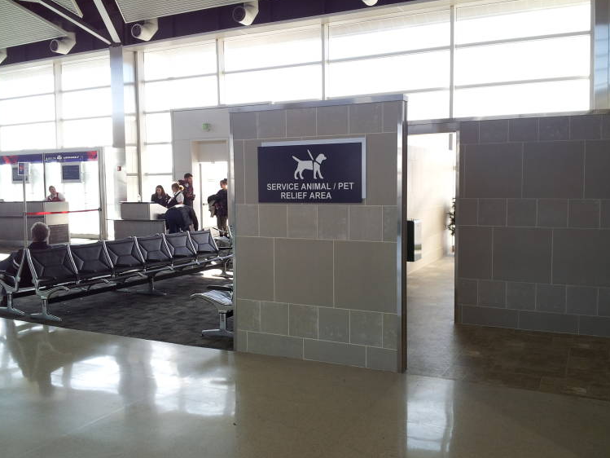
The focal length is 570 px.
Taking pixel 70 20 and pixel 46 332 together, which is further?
pixel 70 20

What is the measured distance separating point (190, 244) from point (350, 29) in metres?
7.48

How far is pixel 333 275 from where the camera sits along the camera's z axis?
16.7 ft

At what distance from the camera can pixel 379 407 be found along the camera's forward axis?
4089mm

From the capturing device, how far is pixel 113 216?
1751 cm

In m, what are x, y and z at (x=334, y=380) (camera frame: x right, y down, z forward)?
(0.24, 1.24, 4.69)

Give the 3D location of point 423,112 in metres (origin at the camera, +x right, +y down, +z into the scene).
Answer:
(2.73, -2.71, 13.19)

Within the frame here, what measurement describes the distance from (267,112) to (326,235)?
1278mm

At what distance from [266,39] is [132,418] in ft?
42.9

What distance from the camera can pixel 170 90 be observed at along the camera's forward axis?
17169 millimetres

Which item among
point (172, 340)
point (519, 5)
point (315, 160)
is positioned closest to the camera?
point (315, 160)

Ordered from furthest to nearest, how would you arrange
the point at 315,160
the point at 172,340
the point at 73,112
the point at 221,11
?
the point at 73,112
the point at 221,11
the point at 172,340
the point at 315,160

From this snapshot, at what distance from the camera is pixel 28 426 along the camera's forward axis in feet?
12.5

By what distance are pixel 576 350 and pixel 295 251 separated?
2.94 meters

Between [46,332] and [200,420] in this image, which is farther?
[46,332]

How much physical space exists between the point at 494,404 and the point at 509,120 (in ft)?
11.6

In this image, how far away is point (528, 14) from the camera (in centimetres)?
1208

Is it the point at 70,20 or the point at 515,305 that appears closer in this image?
the point at 515,305

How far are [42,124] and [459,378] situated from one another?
19.1 m

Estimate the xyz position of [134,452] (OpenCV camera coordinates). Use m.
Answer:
(-1.02, 1.34, 3.42)

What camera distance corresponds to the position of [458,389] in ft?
14.6

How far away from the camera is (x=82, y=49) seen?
17.6 m

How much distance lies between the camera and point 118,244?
8.41 m
